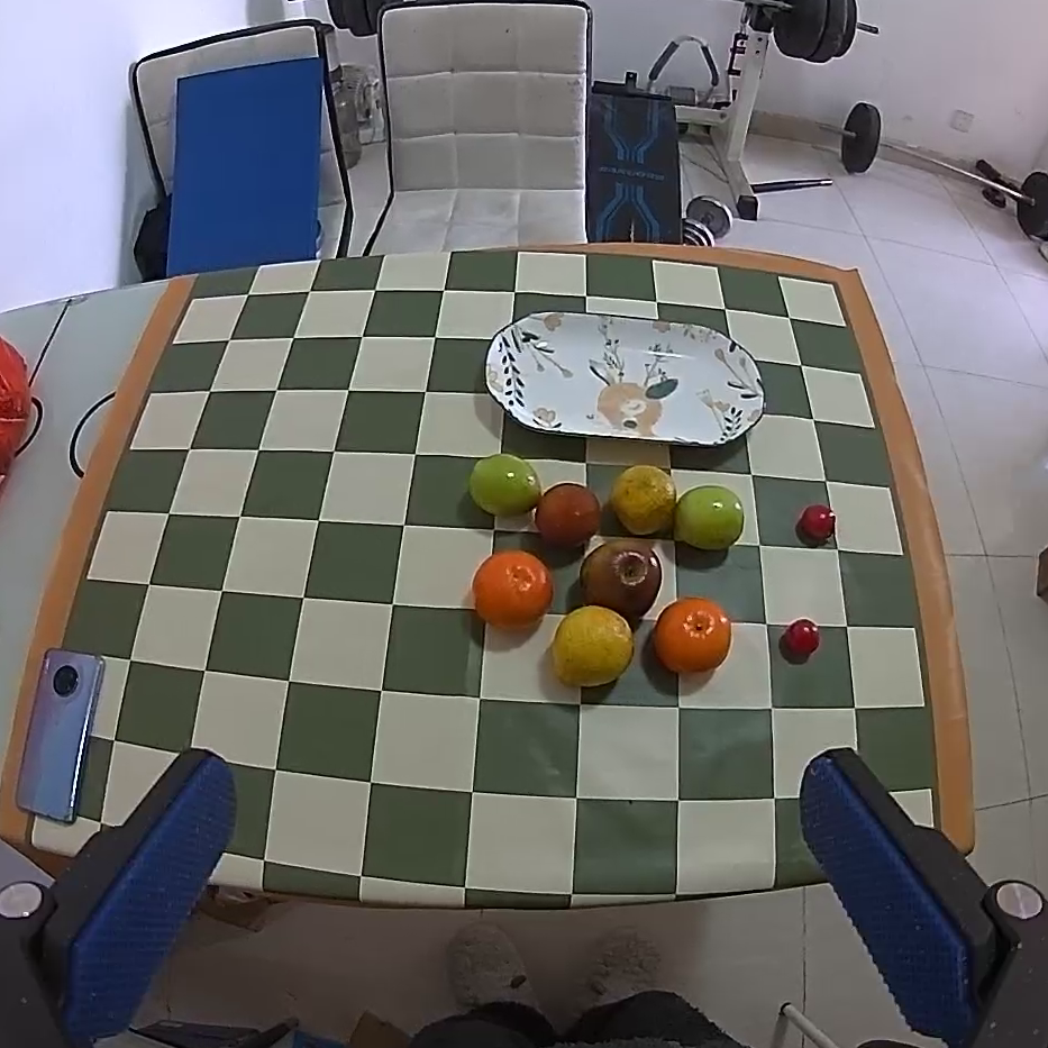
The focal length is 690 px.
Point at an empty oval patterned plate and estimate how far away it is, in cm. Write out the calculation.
Location: (626, 376)
Edge pixels: (484, 364), (763, 392)
Span in pixels = sqrt((763 - 484)**2 + (392 - 364)**2) = 280 px
Actual span ~ 27.9 cm
Distance from the camera = focal length * actual span / span in pixels = 690 * 27.9 / 280 = 68.8 cm
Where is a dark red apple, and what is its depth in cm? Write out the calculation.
Location: (620, 579)
Edge pixels: (585, 560), (659, 590)
Span in pixels = sqrt((659 - 585)**2 + (590 - 560)**2) = 80 px
Actual span ~ 6.3 cm
Distance from the camera = focal length * actual span / span in pixels = 690 * 6.3 / 80 = 54.3 cm
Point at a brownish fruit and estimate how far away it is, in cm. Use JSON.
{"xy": [567, 511], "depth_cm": 55.3}
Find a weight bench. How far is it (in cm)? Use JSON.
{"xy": [634, 164], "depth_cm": 172.1}
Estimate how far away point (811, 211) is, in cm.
195.1
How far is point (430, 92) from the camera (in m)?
1.11
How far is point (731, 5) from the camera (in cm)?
164.8
